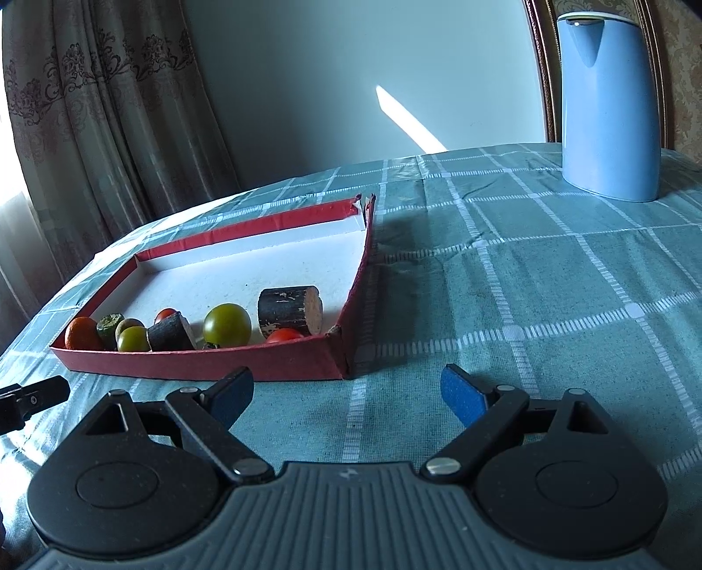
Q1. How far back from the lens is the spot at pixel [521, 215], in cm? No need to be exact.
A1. 28 cm

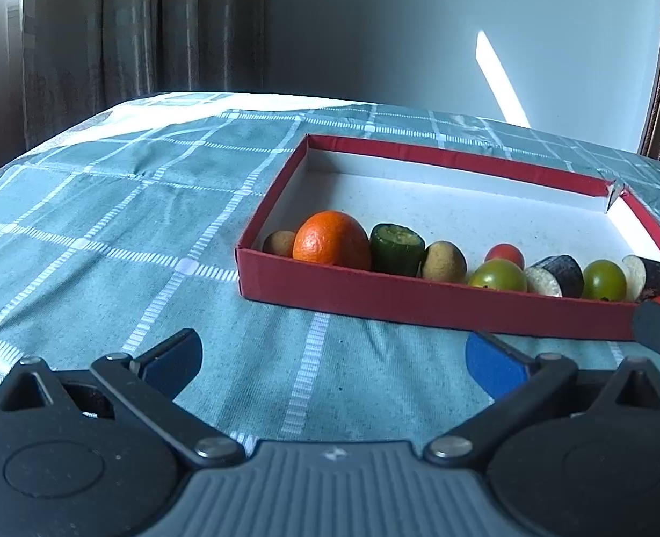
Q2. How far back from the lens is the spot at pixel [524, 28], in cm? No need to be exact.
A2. 83 cm

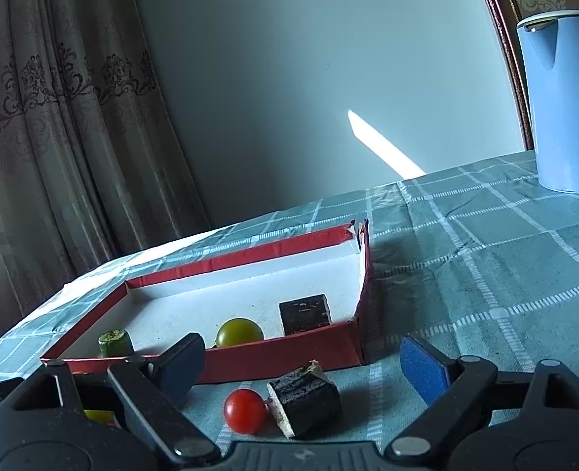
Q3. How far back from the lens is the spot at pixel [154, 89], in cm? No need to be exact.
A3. 133 cm

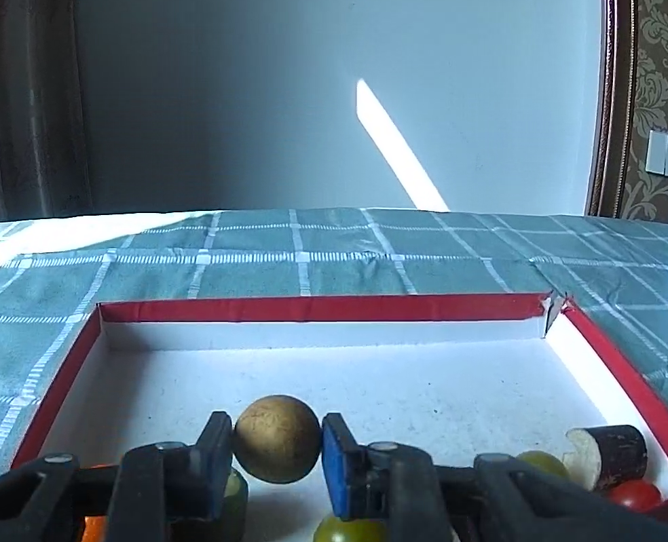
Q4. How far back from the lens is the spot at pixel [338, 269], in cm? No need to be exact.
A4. 44 cm

